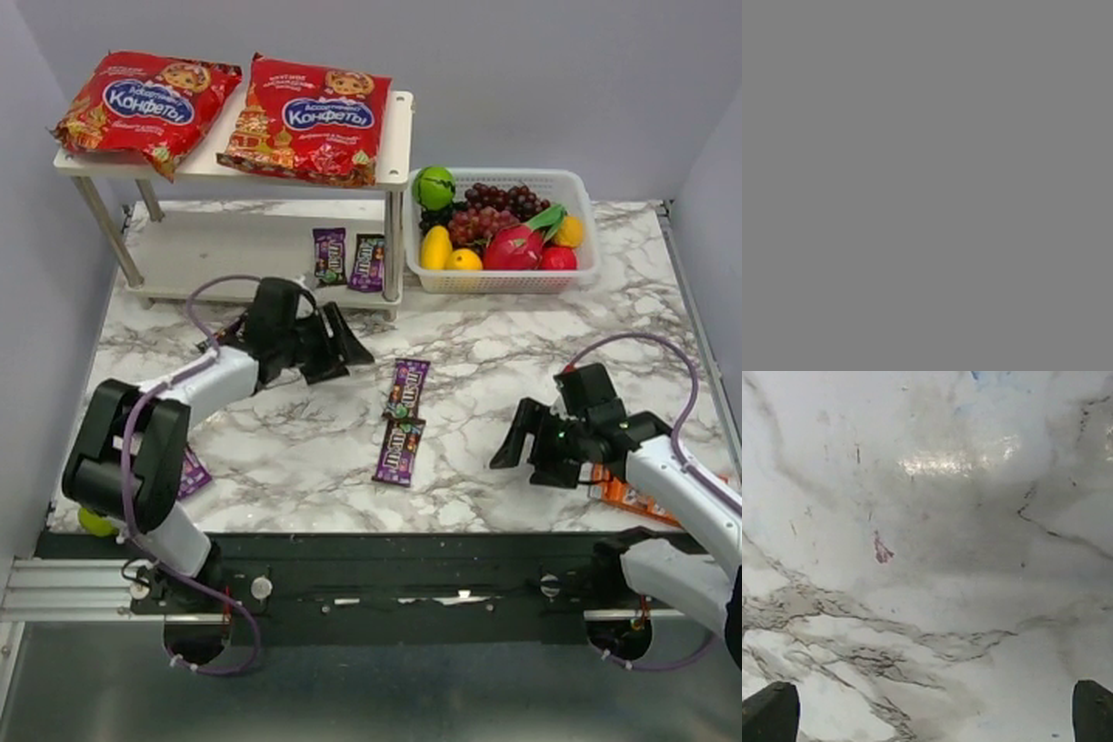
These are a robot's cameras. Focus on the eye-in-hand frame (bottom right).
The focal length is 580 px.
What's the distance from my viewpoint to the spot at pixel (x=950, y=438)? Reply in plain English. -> Maybe 152 mm.
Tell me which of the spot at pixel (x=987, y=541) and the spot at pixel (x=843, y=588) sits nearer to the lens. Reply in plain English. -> The spot at pixel (x=987, y=541), it seems.
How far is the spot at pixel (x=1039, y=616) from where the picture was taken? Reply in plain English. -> That's 164 mm.
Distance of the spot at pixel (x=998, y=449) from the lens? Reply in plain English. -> I'd say 146 mm.
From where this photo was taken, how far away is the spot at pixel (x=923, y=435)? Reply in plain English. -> Looks like 155 mm.
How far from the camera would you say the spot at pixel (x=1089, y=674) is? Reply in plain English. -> I'd say 165 mm.
